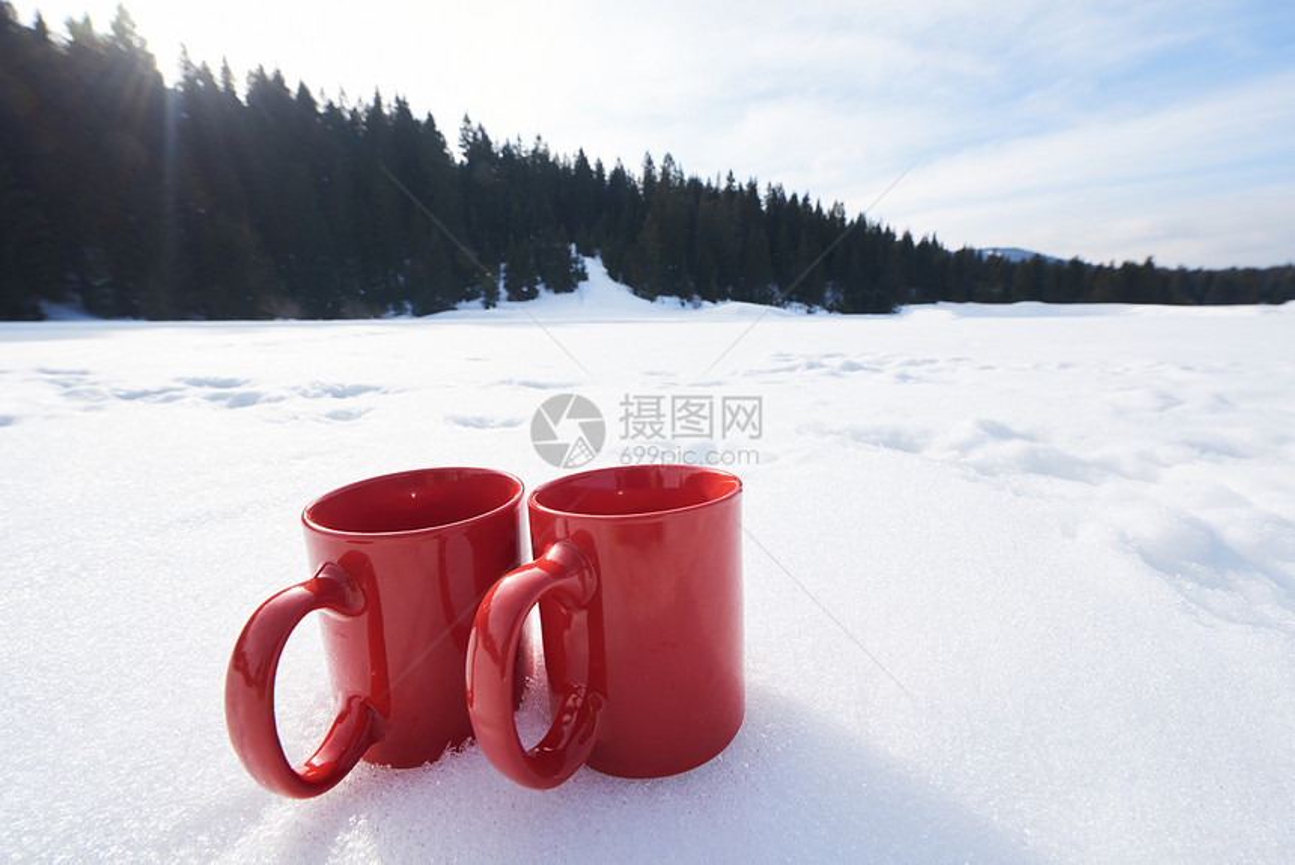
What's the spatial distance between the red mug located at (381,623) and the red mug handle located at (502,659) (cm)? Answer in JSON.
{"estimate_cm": 6.2}
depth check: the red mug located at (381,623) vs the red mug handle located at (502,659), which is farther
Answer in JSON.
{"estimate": "red mug"}
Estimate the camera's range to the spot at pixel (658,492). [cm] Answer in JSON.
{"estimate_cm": 29.3}
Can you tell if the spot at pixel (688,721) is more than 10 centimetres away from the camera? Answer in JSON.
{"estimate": true}
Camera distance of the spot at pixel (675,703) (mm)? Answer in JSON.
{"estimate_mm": 226}
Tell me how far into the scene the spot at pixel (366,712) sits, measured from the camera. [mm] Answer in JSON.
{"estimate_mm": 225}
